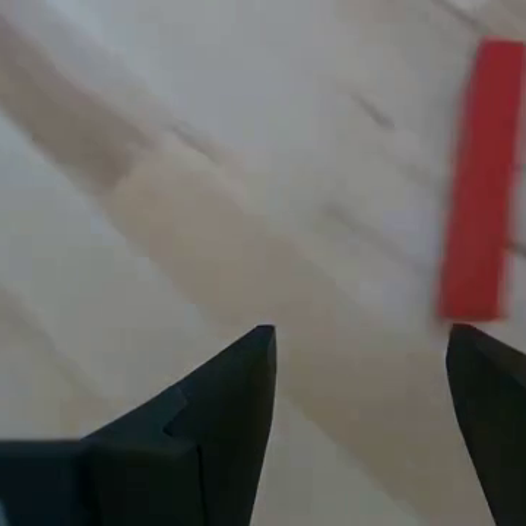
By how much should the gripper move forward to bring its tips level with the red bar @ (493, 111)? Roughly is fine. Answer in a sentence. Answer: The along-axis distance from the fingertips to the red bar @ (493, 111) works out to 0.04m.
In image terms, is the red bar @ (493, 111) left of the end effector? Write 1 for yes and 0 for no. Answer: 0
